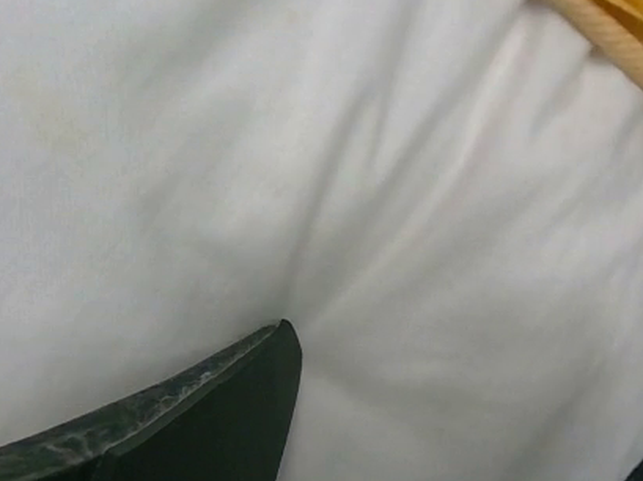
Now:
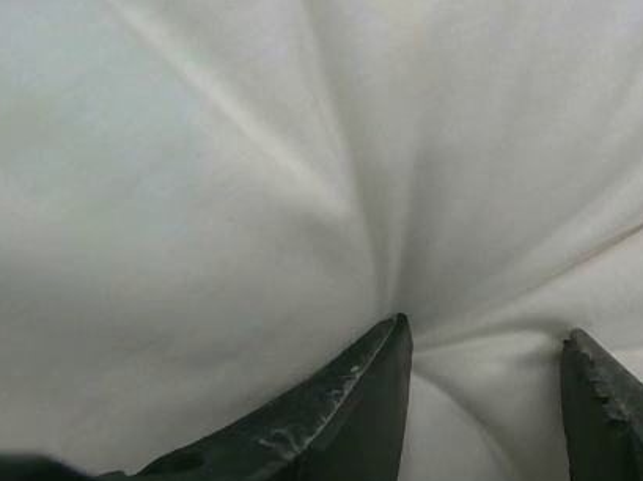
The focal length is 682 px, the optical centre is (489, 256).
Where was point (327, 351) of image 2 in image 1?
[190, 364]
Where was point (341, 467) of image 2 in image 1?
on the gripper
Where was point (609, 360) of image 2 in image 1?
on the gripper
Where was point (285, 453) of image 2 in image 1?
on the gripper
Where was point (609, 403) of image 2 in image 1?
on the gripper
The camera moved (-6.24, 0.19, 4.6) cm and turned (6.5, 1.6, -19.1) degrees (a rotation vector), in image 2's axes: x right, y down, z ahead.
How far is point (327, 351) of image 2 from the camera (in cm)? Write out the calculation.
Same point in image 1: (190, 364)
Lens distortion: small
Without the rotation = (190, 364) rotated by (-6.5, -1.6, 19.1) degrees = (130, 334)
Disparity in x = 130 - 327 = -197 px
Pixels from centre = 130 - 489 = -359 px
Depth = (focal length * move right - pixels from centre * move ahead) / disparity = (682 * (-6.24) - (-359) * 4.6) / (-197) = (-4255.68 - (-1651.4)) / (-197) = -2604.28 / (-197) = 13.2 cm
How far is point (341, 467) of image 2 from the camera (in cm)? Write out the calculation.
Same point in image 1: it moves with the camera, so can't triangulate
Depth ~ 8.8 cm
